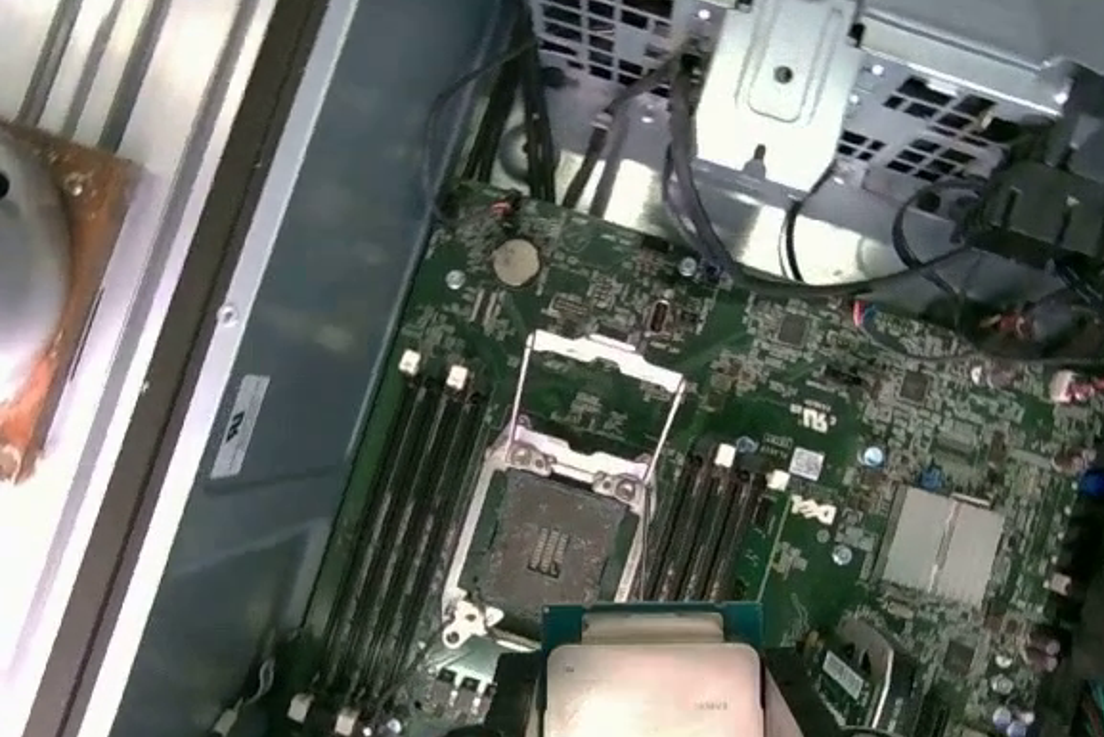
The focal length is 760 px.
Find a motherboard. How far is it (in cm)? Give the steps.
Location: (605, 422)
Opposite edges: (365, 438), (1054, 643)
Size in pixels = √((1054 − 365)² + (643 − 438)²) = 719 px
True size ≈ 30.7 cm
Depth = focal length × true size ÷ size in pixels = 760 × 30.7 ÷ 719 = 32.5 cm
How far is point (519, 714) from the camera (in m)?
0.126
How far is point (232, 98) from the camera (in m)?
0.350
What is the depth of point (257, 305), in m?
0.181
